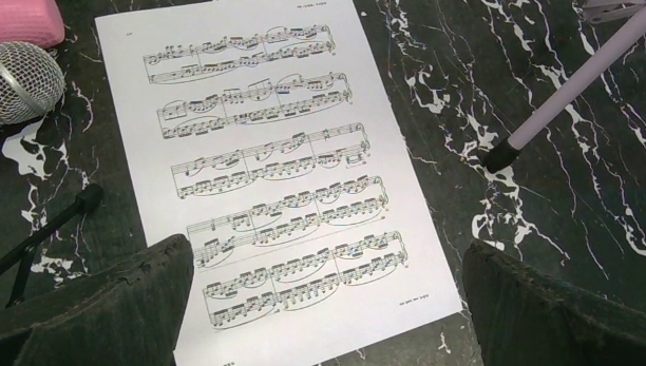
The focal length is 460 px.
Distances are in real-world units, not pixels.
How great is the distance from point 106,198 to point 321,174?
15.6 centimetres

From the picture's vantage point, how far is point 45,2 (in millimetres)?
315

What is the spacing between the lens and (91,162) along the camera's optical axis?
1.073ft

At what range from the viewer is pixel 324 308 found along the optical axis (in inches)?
12.94

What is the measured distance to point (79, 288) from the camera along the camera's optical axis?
9.9 centimetres

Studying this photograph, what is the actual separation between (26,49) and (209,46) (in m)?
0.125

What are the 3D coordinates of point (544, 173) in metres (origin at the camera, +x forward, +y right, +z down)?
(0.392, 0.193, -0.008)

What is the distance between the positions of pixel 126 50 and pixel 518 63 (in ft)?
1.110

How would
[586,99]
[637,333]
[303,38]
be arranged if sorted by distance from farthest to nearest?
[586,99], [303,38], [637,333]

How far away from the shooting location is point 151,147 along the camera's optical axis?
0.338 metres

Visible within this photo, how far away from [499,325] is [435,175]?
0.878 feet

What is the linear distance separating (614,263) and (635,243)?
0.031 meters

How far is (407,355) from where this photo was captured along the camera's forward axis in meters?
0.330

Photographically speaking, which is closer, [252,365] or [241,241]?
[252,365]

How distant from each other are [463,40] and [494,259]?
34.1 cm

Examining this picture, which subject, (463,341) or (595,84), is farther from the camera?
(595,84)

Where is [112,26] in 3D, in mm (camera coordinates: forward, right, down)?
(357, -163, -121)

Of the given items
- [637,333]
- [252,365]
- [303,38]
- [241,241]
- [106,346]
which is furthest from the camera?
[303,38]

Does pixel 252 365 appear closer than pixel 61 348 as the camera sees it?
No

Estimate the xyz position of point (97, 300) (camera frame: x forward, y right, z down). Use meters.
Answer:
(0.091, -0.045, 0.023)

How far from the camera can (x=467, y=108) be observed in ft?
1.298

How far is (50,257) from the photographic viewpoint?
306mm

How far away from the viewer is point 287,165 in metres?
0.353
